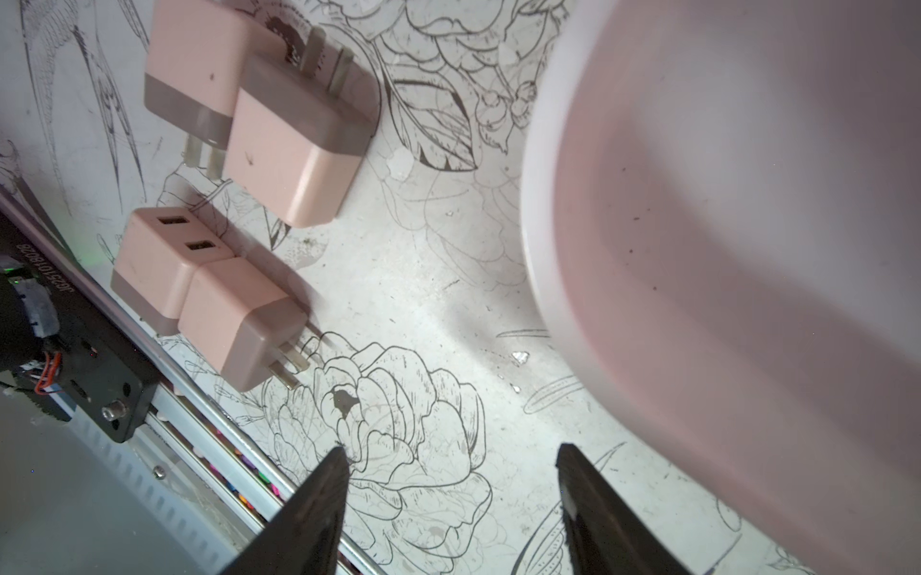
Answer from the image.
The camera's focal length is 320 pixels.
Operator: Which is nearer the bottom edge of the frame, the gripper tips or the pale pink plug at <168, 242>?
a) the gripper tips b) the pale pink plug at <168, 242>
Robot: a)
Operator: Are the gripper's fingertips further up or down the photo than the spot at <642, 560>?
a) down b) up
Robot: b)
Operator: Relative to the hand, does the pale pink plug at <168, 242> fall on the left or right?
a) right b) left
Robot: b)
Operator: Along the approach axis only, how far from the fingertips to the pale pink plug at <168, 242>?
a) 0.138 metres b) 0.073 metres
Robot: b)
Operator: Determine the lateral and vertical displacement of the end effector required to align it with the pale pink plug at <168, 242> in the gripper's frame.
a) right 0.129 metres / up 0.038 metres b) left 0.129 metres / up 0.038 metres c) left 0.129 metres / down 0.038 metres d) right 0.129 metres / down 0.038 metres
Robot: b)
